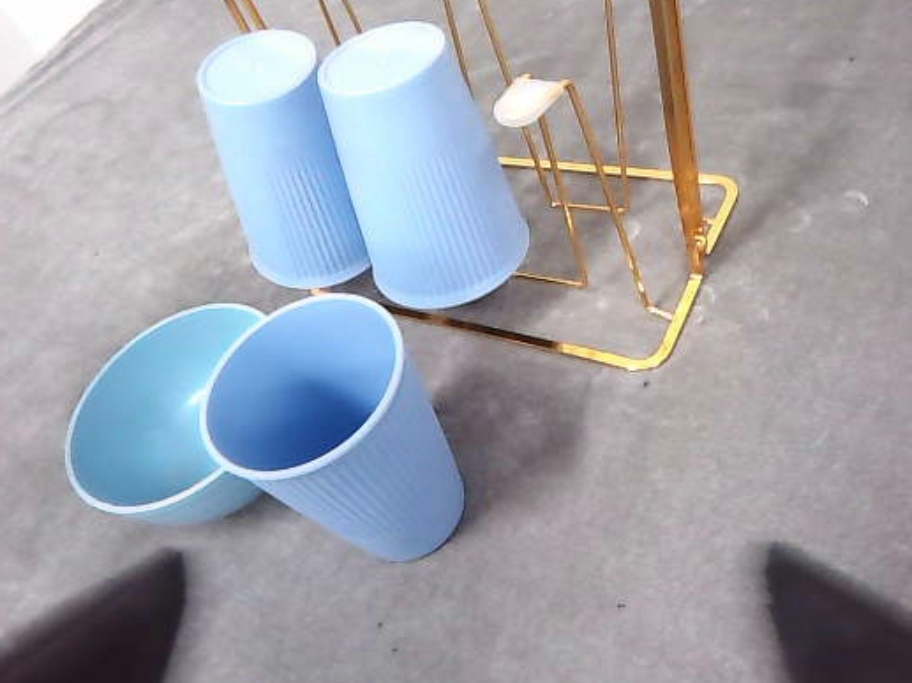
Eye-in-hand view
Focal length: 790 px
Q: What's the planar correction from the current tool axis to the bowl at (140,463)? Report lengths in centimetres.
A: 17.5 centimetres to the left, 11.9 centimetres down
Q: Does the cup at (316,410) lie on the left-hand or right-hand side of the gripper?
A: left
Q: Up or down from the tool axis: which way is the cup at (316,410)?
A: down
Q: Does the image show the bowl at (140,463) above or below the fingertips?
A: above
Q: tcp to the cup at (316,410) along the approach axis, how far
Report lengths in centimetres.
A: roughly 22.4 centimetres
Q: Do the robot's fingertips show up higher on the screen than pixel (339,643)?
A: yes
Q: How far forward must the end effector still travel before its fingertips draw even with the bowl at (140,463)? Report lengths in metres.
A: roughly 0.269 metres
